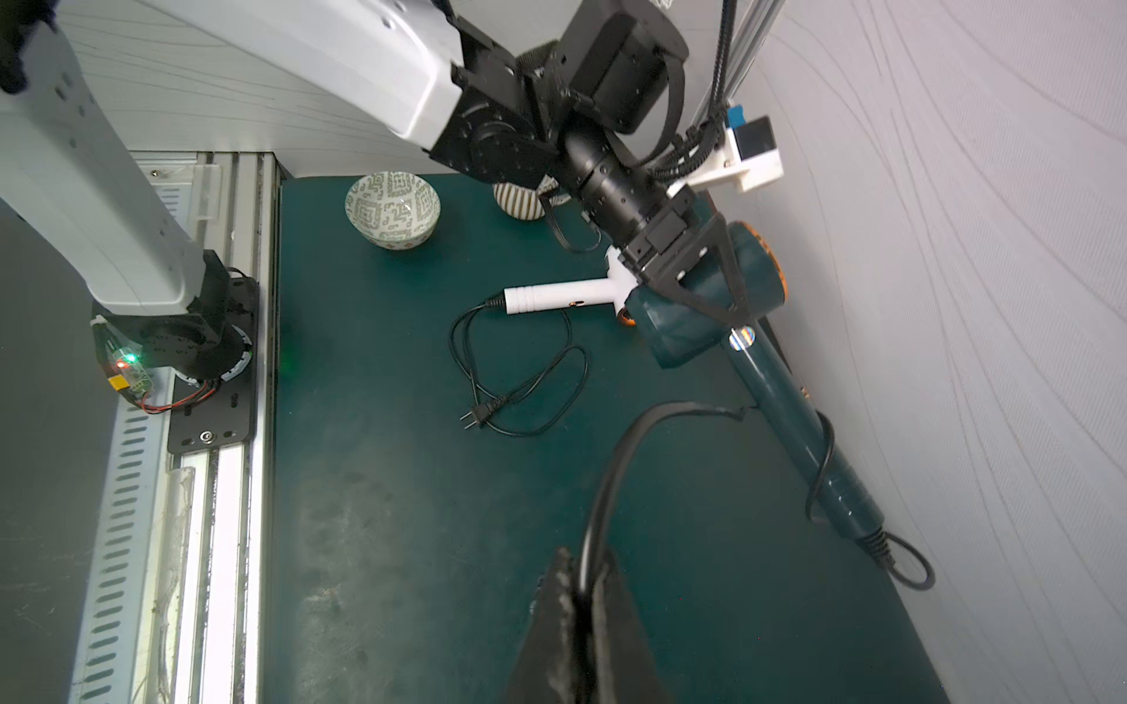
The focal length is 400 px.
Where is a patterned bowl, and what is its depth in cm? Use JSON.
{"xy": [393, 209], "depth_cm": 58.4}
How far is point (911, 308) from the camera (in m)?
0.506
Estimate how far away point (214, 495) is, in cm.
40.9
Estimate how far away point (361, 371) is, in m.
0.501
